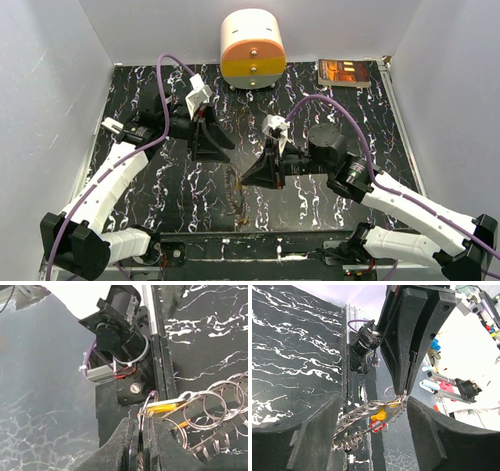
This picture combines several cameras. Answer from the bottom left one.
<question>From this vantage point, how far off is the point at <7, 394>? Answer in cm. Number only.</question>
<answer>65.4</answer>
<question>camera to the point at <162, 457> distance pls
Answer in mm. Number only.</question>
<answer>92</answer>
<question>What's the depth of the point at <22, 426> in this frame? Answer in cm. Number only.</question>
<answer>59.0</answer>
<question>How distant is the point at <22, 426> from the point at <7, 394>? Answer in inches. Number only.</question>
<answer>3.9</answer>
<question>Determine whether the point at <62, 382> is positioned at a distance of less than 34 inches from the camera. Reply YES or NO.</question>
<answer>YES</answer>
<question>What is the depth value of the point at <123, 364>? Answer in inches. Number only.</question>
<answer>21.0</answer>
